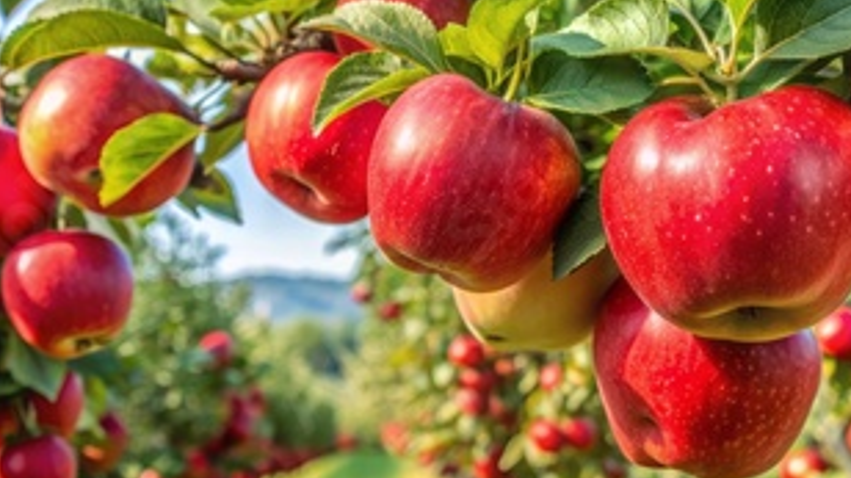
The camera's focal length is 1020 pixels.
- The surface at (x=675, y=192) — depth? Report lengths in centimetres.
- approximately 28.9 centimetres
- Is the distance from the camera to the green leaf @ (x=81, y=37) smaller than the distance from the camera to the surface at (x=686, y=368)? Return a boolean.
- false
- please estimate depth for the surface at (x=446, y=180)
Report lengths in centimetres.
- approximately 31.5 centimetres
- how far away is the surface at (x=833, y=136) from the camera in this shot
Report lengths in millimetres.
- approximately 286 millimetres
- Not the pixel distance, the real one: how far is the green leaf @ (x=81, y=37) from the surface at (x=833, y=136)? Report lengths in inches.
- approximately 11.2 inches
